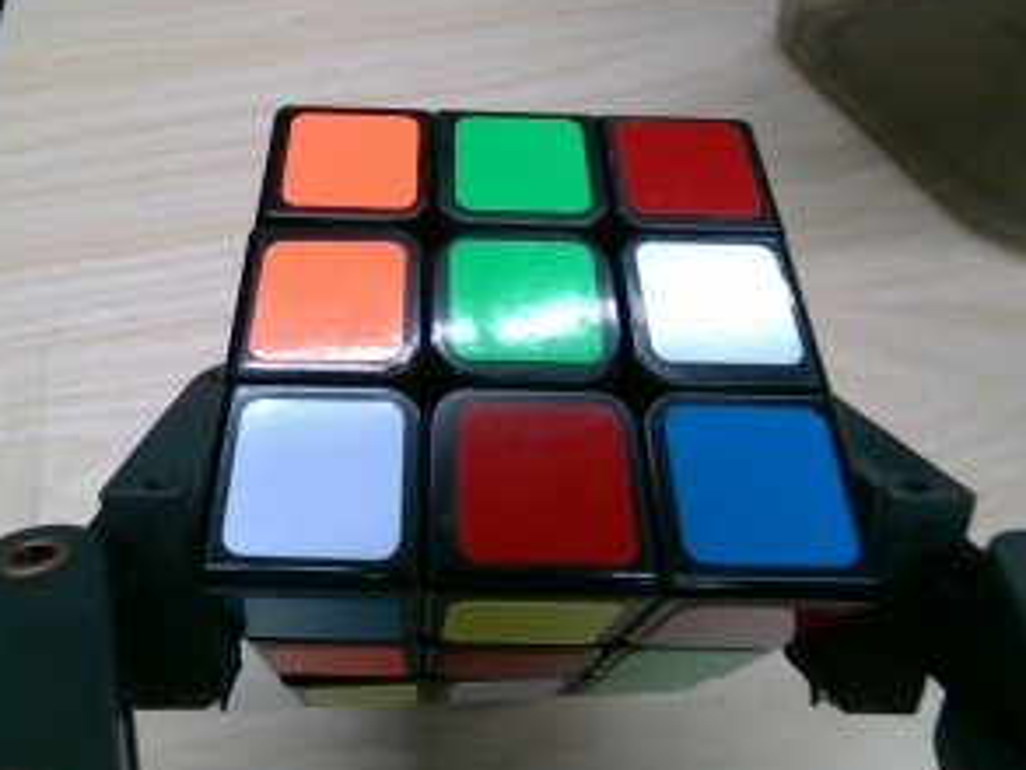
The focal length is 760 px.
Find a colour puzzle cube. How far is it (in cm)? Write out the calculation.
Pixel: (530, 509)
Edges: (229, 404), (831, 404)
Span in pixels = 831 - 229 = 602 px
Real span ≈ 5.6 cm
Distance from the camera = focal length * real span / span in pixels = 760 * 5.6 / 602 = 7.1 cm
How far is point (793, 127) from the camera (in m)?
0.220
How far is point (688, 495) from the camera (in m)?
0.066
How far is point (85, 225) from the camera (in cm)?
20.8
